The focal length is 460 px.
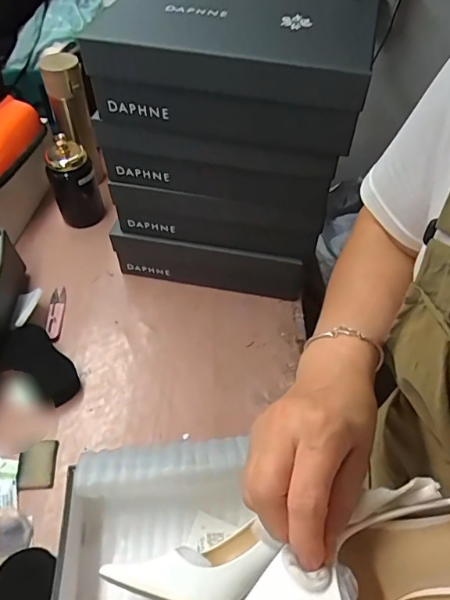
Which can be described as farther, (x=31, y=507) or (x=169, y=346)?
(x=169, y=346)

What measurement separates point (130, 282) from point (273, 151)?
362mm

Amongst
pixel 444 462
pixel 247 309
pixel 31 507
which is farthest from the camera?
pixel 247 309

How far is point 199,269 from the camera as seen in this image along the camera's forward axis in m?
0.734

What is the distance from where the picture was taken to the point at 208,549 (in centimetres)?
52.9

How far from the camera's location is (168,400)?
64.5cm

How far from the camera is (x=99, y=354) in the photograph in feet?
2.269

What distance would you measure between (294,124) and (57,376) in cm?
45.2

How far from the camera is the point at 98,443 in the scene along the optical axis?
0.612 meters

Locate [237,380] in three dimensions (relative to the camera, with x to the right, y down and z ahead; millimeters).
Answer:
(18, 115, 661)

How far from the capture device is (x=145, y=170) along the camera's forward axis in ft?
1.956

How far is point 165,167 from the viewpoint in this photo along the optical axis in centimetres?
58.6

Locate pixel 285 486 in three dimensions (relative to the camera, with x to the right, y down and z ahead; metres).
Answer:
(0.032, 0.099, 0.246)

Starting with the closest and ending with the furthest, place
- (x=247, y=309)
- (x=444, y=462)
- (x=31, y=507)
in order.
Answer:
(x=444, y=462)
(x=31, y=507)
(x=247, y=309)

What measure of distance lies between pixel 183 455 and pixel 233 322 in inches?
9.88

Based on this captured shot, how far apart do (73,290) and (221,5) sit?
0.473m

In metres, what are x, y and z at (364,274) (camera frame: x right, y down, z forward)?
(0.120, -0.022, 0.396)

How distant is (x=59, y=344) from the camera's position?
70.0 centimetres

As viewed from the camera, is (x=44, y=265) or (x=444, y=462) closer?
(x=444, y=462)

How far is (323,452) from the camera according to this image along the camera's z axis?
9.61 inches

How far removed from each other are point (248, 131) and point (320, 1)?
0.160 metres

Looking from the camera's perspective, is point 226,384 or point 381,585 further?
point 226,384

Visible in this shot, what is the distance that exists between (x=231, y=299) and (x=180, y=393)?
0.588 feet
